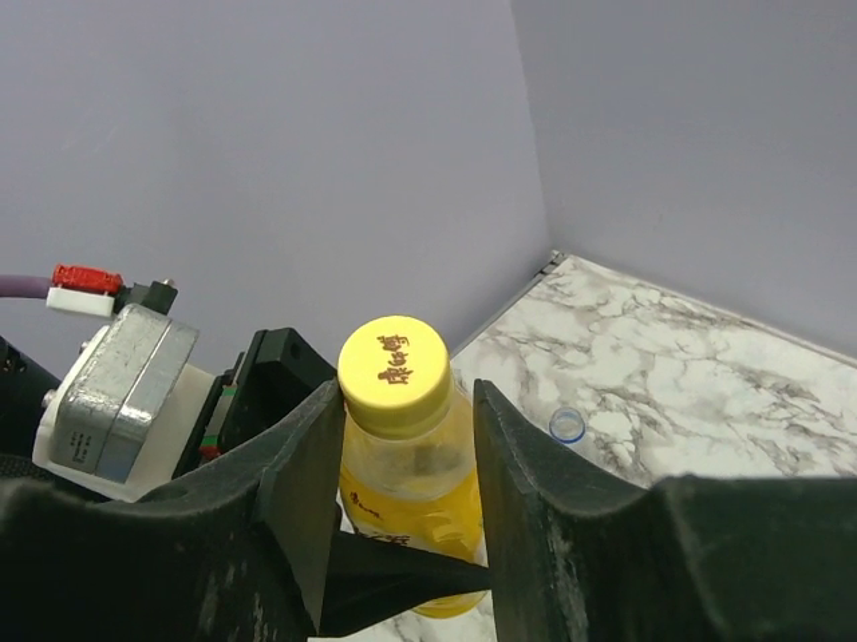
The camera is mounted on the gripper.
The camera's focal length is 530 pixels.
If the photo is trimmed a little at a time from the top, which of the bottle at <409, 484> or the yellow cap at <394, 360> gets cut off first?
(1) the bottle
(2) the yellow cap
(2)

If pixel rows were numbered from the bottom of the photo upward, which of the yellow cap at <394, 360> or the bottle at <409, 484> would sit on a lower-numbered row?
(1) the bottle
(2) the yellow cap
(1)

